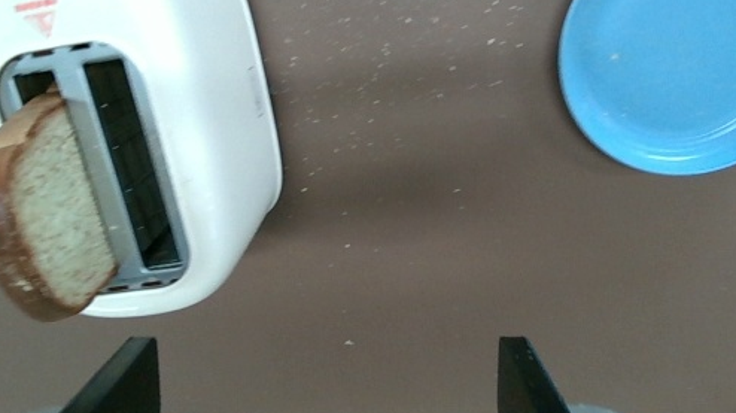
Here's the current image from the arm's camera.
jaw tips to the blue plate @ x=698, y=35 forward along the gripper's pointing direction:
0.285 metres
Wrist-cam up/down from the gripper's centerline toward the blue plate:
up
measured fingertip distance to the brown bread slice:
0.192 metres
planar fingertip move to the toaster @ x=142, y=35:
0.109 metres left, 0.100 metres up
axial distance tip to the toaster:
0.149 metres
the blue plate horizontal side vs hand:
right
